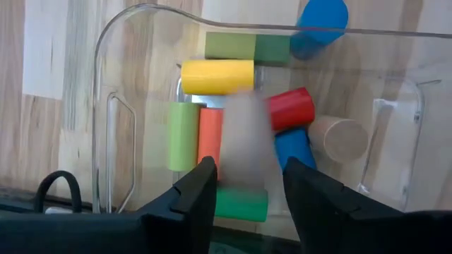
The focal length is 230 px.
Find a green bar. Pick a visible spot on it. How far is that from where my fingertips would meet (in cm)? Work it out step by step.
Where the fingertips would meet: at (249, 169), depth ≈ 11.0 cm
Green bar: at (228, 46), depth ≈ 20.8 cm
Forward = object depth - fingertip depth = 20.8 - 11.0 = 9.8 cm
Right of the fingertips ≈ -1.0 cm
Down from the fingertips ≈ -9.5 cm
Straight-line distance = sqrt(forward^2 + right^2 + down^2) = sqrt(9.8^2 + (-1.0)^2 + (-9.5)^2) = 13.7 cm
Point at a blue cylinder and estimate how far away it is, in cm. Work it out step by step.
Location: (292, 147)
Edges: (277, 155), (309, 148)
Size in the image = sqrt((309 - 277)^2 + (155 - 148)^2) = 33 px
Actual size ≈ 2.7 cm
Distance = focal length * actual size / size in the image = 230 * 2.7 / 33 = 18.8 cm
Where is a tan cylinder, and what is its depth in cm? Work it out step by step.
Location: (337, 135)
Edges: (334, 160), (340, 118)
Size in the image = sqrt((340 - 334)^2 + (160 - 118)^2) = 42 px
Actual size ≈ 3.0 cm
Distance = focal length * actual size / size in the image = 230 * 3.0 / 42 = 16.4 cm
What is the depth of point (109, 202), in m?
0.244
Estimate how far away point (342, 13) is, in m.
0.148
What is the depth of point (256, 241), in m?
0.222
